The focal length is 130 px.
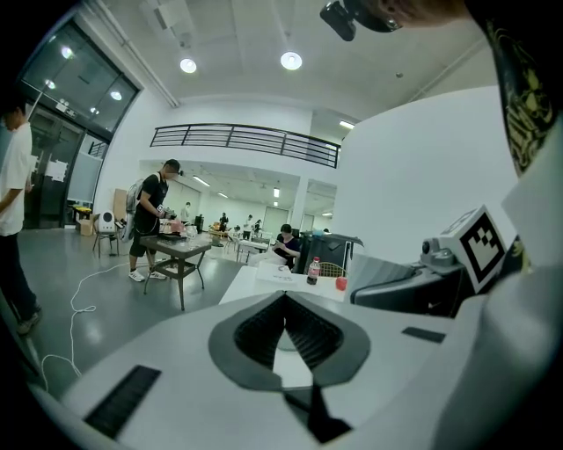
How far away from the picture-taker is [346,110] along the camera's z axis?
9.630ft

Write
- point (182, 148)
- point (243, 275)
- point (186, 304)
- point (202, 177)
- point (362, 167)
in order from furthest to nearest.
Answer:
point (202, 177) → point (182, 148) → point (362, 167) → point (186, 304) → point (243, 275)

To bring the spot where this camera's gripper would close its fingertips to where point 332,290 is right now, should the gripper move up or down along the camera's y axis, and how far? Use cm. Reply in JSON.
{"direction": "down", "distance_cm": 29.9}

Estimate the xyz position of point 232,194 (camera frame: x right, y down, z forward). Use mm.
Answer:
(-2291, -1500, 5834)

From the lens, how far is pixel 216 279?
7.050ft

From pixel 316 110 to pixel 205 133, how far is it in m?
3.50

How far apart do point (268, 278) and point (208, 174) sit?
187.29 inches

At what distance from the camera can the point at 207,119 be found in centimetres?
317.7

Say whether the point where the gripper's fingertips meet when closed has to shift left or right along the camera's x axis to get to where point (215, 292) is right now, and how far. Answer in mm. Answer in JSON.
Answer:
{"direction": "left", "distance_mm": 981}

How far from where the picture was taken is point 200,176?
430.1cm

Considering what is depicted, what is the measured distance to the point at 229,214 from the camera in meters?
5.75

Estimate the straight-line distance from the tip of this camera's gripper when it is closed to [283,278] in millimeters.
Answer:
555

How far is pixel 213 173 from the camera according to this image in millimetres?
3964

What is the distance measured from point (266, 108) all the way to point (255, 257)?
4349 millimetres

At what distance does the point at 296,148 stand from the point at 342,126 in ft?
9.04

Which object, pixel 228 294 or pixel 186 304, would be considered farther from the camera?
pixel 186 304

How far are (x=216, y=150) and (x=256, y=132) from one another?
120.1 centimetres

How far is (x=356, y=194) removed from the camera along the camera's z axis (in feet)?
7.24

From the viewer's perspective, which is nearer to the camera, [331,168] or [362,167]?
[362,167]

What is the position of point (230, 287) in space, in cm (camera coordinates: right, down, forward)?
(-22.4, 26.1, 52.1)

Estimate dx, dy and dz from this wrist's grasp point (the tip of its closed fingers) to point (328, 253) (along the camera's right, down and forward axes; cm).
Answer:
(53.6, 26.0, 139.5)

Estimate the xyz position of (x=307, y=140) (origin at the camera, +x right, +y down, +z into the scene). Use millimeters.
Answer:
(692, -2408, 3261)

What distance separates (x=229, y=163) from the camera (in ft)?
9.89

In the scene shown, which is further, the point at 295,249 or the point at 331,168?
the point at 331,168

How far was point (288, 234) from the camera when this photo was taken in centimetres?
207.7

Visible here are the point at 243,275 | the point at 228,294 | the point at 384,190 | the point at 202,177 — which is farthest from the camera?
the point at 202,177

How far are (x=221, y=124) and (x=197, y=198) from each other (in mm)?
3723
